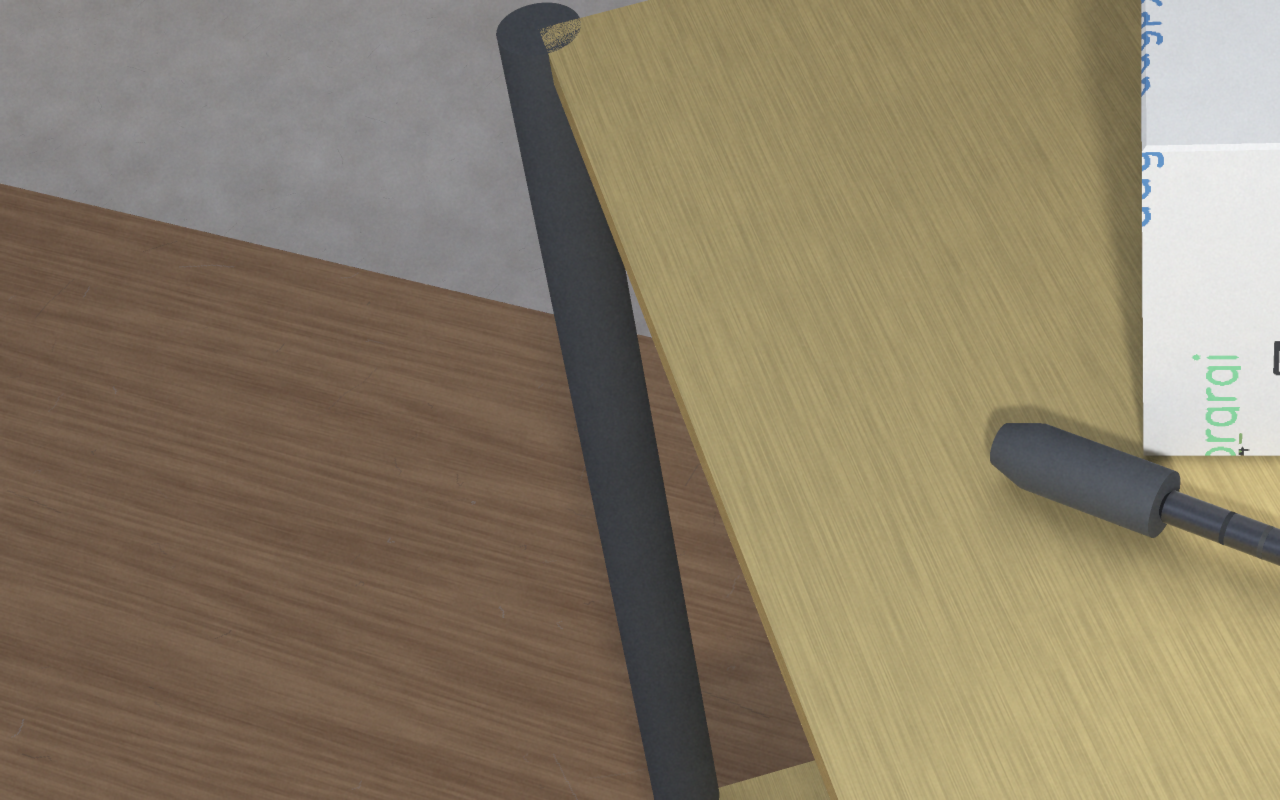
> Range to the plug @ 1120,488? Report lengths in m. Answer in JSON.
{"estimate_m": 0.520}
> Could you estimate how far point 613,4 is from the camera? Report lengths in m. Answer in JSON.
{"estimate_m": 2.858}
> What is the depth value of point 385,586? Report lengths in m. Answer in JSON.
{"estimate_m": 1.367}
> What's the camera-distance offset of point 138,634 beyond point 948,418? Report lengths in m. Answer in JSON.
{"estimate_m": 0.811}
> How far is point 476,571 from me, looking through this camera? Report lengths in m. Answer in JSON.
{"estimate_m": 1.367}
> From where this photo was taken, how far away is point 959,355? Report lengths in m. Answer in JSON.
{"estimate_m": 0.567}
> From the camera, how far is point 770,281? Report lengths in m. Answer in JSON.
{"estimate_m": 0.590}
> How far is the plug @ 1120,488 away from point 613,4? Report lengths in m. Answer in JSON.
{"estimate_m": 2.377}
